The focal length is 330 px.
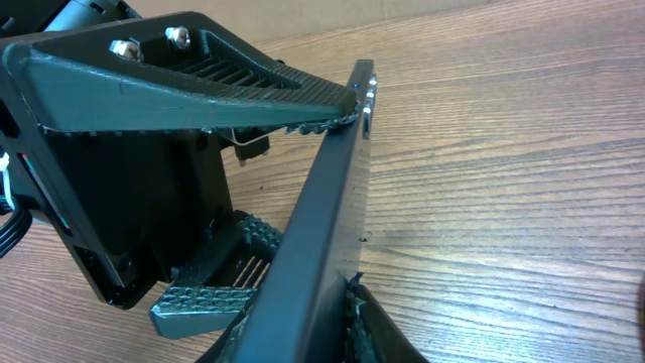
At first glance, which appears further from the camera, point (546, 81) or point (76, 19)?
point (546, 81)

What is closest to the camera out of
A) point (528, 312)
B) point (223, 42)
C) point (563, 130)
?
point (223, 42)

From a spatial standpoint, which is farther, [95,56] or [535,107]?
[535,107]

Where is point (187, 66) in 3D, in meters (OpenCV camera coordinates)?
(-0.042, -0.036, 0.104)

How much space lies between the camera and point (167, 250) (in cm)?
14.4

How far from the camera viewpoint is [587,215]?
23.9cm

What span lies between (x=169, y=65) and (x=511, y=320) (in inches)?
9.58

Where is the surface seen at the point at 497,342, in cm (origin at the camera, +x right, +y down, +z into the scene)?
(11.5, 10.5, 20.9)

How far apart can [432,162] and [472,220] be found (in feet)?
0.226

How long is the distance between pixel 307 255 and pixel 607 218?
27.2 cm

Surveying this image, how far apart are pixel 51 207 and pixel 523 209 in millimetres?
292

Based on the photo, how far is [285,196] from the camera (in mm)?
339

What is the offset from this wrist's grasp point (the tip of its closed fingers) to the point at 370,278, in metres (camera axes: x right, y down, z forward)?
(0.040, 0.043, 0.164)

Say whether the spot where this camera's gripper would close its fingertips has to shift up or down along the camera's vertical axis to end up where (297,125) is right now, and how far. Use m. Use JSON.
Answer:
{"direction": "up", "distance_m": 0.049}

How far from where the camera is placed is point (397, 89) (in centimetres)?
38.9

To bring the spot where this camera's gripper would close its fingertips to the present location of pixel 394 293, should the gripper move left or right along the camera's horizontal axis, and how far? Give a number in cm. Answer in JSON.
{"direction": "right", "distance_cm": 5.7}

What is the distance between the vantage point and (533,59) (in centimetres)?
35.2

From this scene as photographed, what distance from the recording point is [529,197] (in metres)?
0.261

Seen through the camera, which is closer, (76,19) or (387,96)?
(76,19)

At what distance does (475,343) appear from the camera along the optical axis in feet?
0.696

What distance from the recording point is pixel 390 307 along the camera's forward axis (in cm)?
24.2

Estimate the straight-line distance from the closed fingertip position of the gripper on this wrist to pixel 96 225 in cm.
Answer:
7.6

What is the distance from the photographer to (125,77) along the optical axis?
77mm

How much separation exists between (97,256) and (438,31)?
0.457m

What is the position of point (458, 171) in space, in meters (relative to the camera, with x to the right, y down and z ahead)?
(0.125, -0.008, 0.295)

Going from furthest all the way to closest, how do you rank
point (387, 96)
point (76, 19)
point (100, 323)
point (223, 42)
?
point (387, 96) → point (100, 323) → point (76, 19) → point (223, 42)
